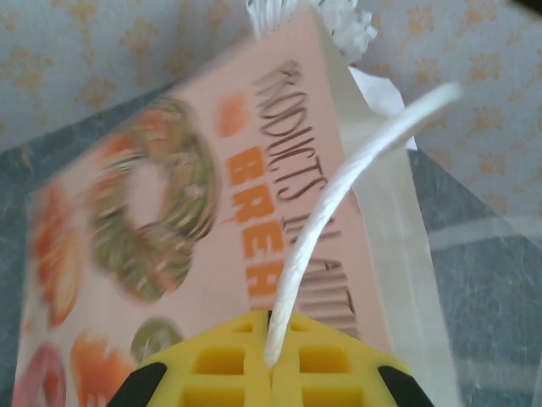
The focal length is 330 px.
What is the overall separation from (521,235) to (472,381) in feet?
1.093

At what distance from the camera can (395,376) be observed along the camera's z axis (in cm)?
6.0

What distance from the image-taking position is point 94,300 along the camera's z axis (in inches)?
7.81

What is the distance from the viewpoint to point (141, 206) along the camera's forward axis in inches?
7.34

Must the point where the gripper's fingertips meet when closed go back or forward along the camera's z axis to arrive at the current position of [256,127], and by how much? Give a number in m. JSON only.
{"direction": "forward", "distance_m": 0.049}

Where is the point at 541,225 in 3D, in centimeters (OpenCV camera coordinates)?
(54.7, 4.3, 65.7)

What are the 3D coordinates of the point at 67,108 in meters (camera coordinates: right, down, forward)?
(-0.257, -0.124, 0.425)

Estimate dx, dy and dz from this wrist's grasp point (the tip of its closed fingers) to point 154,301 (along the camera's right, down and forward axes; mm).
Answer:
(-56, 13, 69)

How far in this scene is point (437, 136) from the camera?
0.693 meters

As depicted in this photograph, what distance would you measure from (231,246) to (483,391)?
47.7 cm

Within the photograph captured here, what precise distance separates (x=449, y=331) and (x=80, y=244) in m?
0.475

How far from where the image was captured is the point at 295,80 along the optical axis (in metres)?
0.134

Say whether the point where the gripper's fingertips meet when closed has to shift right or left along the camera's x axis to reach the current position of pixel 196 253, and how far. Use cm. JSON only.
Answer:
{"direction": "left", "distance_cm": 3.3}

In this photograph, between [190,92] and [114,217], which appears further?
[114,217]

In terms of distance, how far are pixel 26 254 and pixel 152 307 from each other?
27.1 cm

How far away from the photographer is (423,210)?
22.64 inches

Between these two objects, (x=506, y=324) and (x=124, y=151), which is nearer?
(x=124, y=151)

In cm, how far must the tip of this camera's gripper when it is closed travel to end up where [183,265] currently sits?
7.4

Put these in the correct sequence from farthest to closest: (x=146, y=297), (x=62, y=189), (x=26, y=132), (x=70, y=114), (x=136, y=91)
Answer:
(x=136, y=91)
(x=70, y=114)
(x=26, y=132)
(x=62, y=189)
(x=146, y=297)

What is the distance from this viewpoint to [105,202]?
8.32 inches

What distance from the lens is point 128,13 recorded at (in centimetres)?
39.7

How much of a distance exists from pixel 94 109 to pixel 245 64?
39.5 centimetres

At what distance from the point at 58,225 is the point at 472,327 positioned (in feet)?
1.761

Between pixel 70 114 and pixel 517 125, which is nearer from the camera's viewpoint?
pixel 70 114

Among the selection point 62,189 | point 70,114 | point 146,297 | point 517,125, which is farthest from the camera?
point 517,125

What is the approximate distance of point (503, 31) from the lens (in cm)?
53.9

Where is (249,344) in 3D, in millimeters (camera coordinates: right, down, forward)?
(-4, 30, 72)
